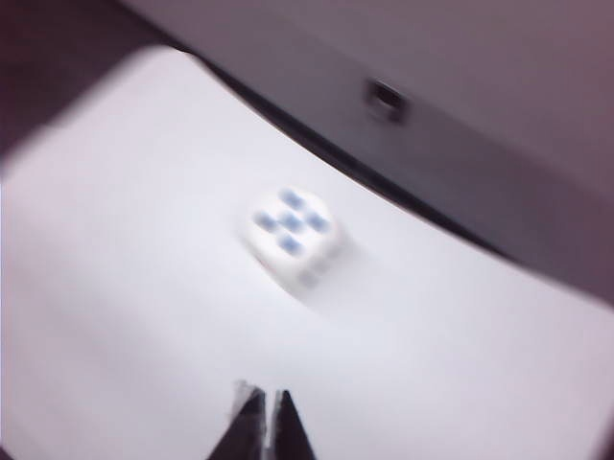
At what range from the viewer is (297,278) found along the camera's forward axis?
1.398ft

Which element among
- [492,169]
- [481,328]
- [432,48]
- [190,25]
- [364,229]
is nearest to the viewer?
[481,328]

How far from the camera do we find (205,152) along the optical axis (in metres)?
0.558

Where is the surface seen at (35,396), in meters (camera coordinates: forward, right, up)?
(0.444, -0.281, -0.171)

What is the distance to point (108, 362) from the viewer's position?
45.6cm

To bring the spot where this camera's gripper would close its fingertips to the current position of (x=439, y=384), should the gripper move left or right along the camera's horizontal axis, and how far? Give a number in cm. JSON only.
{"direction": "right", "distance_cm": 13.7}

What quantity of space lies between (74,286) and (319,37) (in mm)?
749

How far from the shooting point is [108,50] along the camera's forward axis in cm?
154.1

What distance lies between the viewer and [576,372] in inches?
17.43

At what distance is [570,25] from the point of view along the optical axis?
0.592 meters

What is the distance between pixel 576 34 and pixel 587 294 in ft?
2.289

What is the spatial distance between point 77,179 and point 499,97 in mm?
680

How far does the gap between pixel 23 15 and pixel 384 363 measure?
1.883 metres

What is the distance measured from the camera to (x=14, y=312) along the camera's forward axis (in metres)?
0.479

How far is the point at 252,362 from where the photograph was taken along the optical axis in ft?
1.489

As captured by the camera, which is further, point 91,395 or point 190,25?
point 190,25

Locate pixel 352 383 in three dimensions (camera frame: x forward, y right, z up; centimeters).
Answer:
(44.4, 4.1, -15.8)

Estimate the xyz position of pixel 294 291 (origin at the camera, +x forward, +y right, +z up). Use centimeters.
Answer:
(48.3, -2.0, -7.0)

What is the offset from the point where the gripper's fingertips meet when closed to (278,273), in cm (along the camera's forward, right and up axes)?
(32.7, -2.4, -0.7)

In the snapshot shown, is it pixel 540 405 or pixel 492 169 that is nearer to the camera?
pixel 540 405

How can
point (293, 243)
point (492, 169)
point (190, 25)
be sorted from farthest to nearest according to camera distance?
point (190, 25) → point (492, 169) → point (293, 243)

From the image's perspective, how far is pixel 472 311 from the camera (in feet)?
1.542

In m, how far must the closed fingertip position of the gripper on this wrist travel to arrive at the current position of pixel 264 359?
0.375

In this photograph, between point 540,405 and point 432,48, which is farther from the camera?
point 432,48

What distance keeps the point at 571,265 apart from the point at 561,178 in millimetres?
293

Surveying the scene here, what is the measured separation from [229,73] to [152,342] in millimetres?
1169

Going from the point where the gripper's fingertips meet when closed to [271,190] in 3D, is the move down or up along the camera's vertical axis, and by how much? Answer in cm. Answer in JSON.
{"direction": "up", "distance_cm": 8.4}
